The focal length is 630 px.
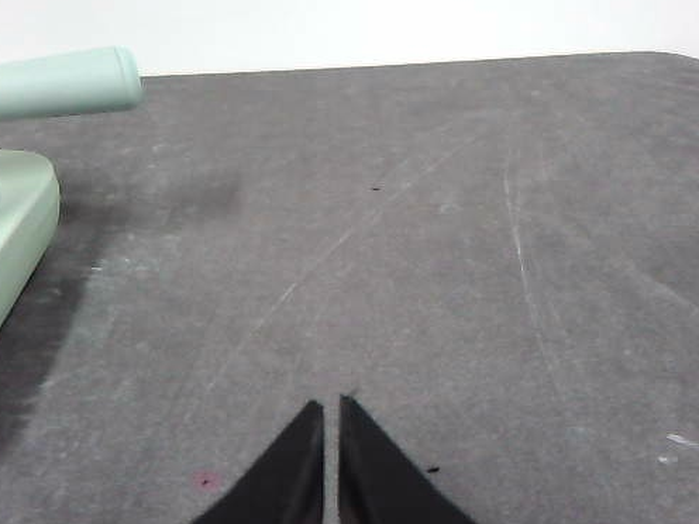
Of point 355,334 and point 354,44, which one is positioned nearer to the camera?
point 355,334

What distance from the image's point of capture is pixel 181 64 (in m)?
0.69

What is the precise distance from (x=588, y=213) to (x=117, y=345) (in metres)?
0.30

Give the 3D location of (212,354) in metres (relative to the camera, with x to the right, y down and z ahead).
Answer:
(-0.068, 0.046, 0.310)

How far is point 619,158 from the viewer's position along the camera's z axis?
50.0 centimetres

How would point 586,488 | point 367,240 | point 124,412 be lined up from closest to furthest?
point 586,488 < point 124,412 < point 367,240

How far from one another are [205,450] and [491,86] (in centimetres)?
50.7

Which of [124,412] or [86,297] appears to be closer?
[124,412]

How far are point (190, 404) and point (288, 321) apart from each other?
71 mm

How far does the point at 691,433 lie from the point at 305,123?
0.40m

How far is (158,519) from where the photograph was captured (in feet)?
0.77

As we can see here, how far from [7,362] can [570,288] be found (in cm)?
29.4

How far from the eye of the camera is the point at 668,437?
0.879 feet

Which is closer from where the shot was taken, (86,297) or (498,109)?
(86,297)

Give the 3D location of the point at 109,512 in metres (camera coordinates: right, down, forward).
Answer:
(-0.090, 0.094, 0.236)

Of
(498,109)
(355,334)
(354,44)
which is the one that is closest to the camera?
(355,334)

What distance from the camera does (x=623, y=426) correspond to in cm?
27.3

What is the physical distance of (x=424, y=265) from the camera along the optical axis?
37.6cm

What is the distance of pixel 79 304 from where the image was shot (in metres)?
0.34

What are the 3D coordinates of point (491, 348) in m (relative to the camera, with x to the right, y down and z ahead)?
(0.070, 0.043, 0.314)

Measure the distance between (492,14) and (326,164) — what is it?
0.33m

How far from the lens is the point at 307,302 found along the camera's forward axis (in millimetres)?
346

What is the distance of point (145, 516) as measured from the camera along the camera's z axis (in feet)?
0.77
